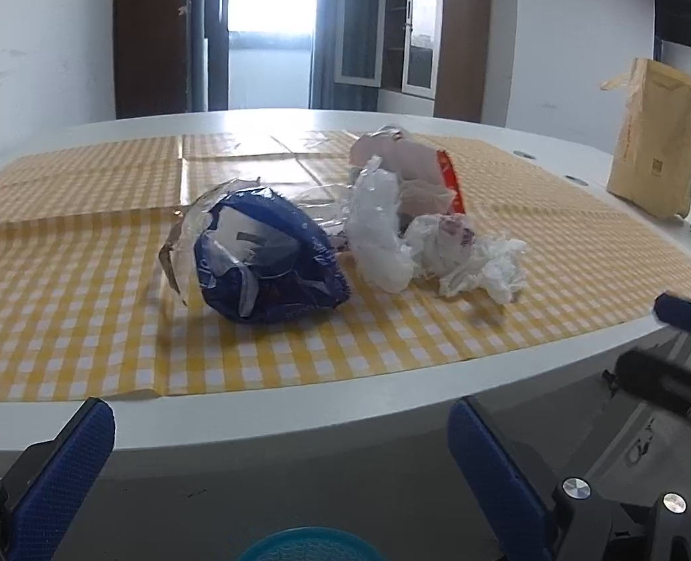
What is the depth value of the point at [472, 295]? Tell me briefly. The range from the camera to the point at [472, 295] is 32.9 centimeters.
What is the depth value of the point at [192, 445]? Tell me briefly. The range from the camera to the point at [192, 445] is 17.8 centimeters.
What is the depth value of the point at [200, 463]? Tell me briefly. The range from the camera to the point at [200, 463] is 18.3 centimeters.
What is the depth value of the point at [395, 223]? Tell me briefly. The range from the camera to the point at [395, 223] is 28.2 centimeters.
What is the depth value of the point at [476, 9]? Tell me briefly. The range from the camera to the point at [476, 9] is 221.9 centimeters.
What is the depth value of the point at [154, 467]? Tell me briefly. The range from the camera to the point at [154, 467] is 17.5 centimeters.
